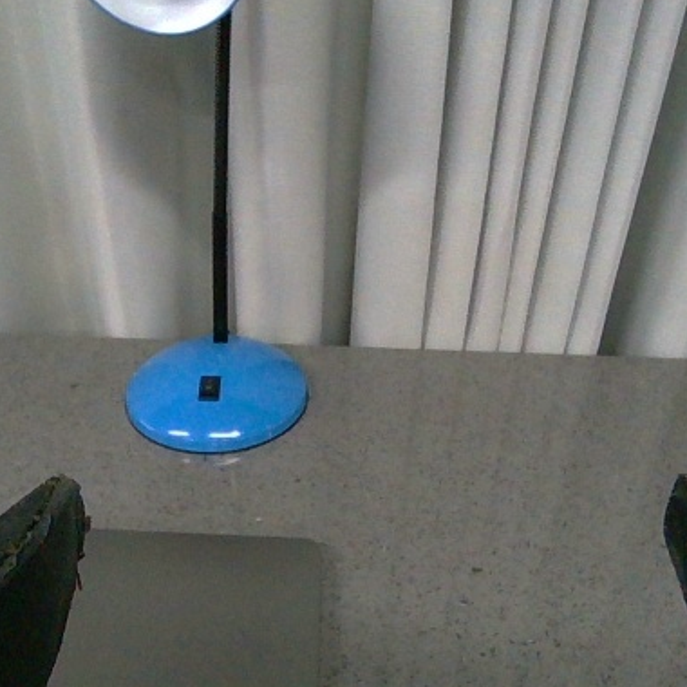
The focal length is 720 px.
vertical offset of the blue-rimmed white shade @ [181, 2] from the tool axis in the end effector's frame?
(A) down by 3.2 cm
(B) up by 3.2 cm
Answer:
B
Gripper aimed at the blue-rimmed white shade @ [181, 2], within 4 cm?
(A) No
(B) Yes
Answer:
A
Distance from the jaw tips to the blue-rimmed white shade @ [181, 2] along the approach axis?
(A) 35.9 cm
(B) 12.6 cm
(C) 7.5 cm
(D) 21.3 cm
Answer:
A
